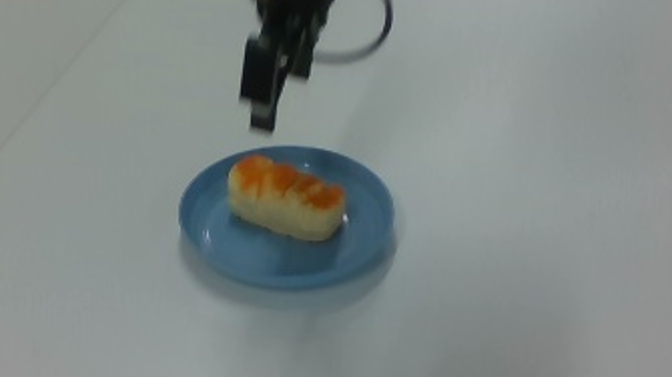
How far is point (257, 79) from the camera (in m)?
0.987
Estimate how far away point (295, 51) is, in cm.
101.0
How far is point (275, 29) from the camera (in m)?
0.995
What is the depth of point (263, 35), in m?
0.986
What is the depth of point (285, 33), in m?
0.991
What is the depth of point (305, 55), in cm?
109.6
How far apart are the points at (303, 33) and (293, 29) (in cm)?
0.9
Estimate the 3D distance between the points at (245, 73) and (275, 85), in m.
0.036
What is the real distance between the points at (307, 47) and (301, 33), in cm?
8.4
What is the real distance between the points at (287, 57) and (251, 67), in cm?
4.2
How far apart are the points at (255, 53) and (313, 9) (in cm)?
5.9
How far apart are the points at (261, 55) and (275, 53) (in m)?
0.012
